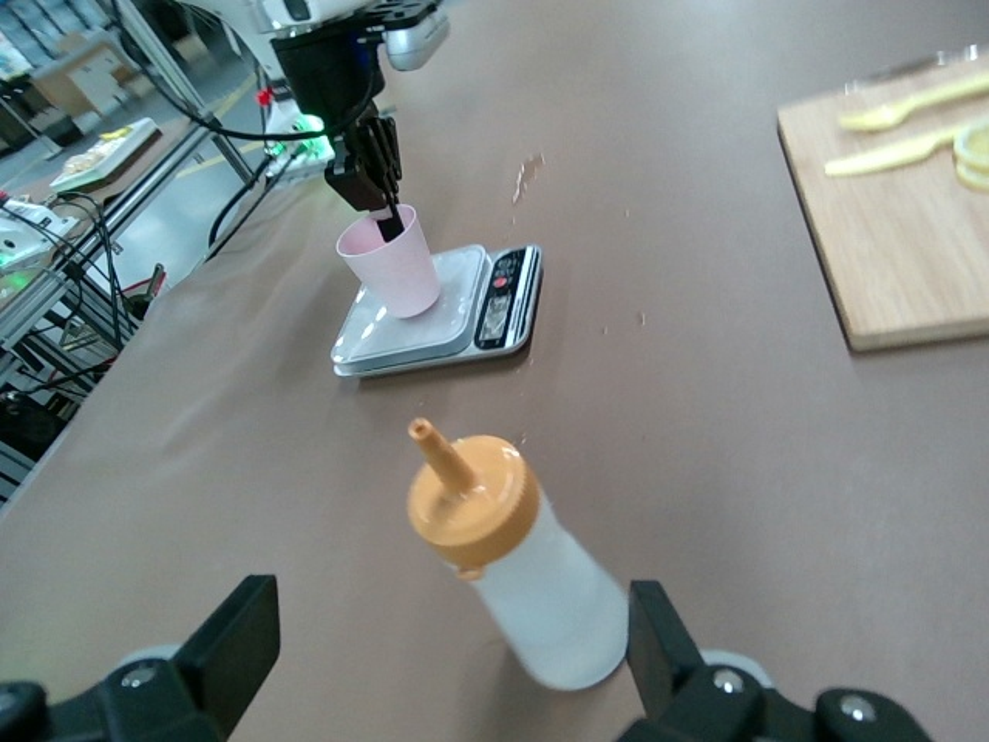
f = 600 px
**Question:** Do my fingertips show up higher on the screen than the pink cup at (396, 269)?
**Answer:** no

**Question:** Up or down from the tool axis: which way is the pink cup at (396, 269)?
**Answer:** up

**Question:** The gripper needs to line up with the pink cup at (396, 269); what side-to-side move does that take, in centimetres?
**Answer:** 7.5 centimetres left

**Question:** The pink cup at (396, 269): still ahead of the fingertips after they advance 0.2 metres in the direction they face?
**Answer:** yes

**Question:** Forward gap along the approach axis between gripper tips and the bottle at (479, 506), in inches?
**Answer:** approx. 2.8 inches

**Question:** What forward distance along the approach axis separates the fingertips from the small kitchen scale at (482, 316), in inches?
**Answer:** approx. 15.8 inches

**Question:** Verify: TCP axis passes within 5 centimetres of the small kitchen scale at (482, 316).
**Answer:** no

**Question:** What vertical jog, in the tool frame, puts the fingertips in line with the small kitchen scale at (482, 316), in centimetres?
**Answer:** 6.7 centimetres up

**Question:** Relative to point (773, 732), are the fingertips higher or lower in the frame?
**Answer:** higher

